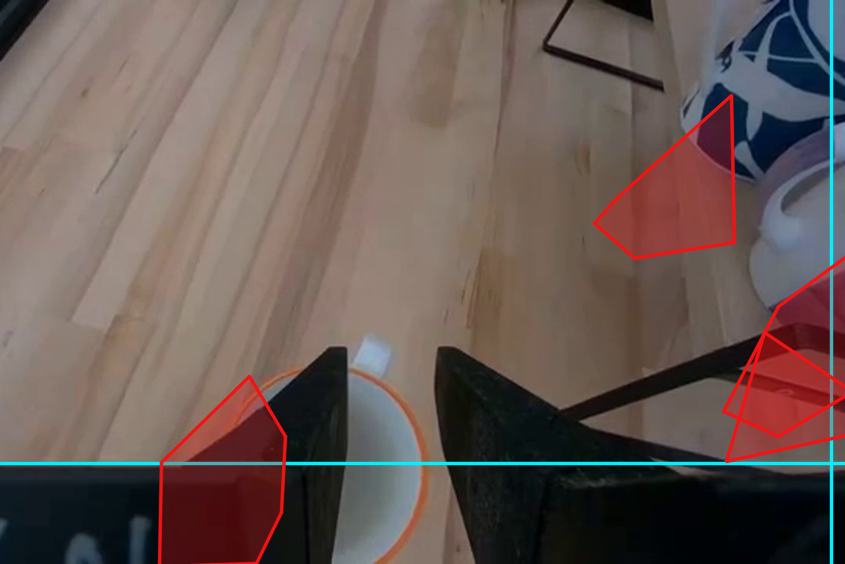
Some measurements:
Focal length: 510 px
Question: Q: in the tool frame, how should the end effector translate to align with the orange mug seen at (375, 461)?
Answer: 0.002 m to the left, then 0.089 m down

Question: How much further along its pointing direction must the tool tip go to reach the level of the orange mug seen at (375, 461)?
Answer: about 0.083 m

